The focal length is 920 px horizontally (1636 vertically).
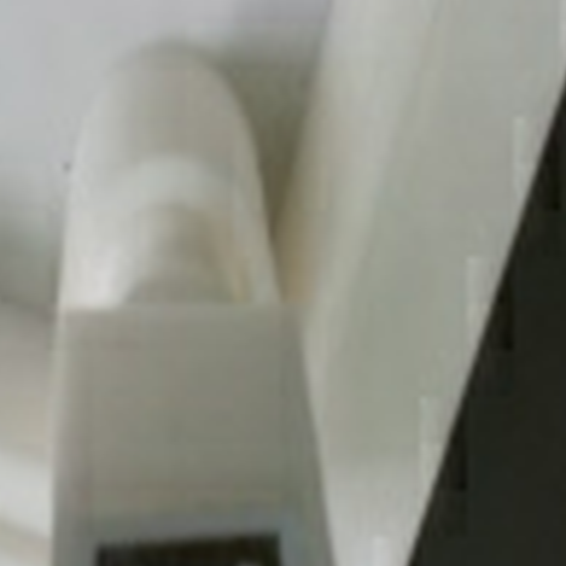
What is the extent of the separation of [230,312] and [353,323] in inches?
1.11

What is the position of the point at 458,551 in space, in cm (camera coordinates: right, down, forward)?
(3.6, 3.1, 19.3)

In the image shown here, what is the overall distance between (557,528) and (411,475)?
58 millimetres

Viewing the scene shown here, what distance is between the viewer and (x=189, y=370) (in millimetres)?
115

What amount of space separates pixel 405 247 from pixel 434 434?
20 millimetres

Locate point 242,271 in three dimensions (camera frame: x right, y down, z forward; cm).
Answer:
(-0.6, -0.1, 13.5)

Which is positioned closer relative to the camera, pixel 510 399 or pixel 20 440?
pixel 20 440

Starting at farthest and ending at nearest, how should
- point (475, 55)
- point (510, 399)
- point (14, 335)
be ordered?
point (510, 399)
point (14, 335)
point (475, 55)

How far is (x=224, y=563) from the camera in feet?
0.34

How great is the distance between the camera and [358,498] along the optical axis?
15.1 centimetres

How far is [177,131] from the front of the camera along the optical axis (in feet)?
0.46

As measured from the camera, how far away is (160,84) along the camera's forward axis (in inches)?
5.80

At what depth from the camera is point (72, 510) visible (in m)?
0.10

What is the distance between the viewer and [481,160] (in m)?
0.14

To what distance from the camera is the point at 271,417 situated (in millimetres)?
113

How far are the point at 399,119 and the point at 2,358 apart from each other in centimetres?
6.9

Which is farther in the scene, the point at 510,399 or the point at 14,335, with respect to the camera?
the point at 510,399

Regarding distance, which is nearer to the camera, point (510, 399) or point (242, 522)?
point (242, 522)

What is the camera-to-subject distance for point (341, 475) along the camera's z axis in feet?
0.49

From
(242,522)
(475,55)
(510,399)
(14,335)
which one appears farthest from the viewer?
(510,399)

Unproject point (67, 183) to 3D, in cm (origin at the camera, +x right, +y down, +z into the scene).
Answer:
(-3.7, -1.0, 15.6)
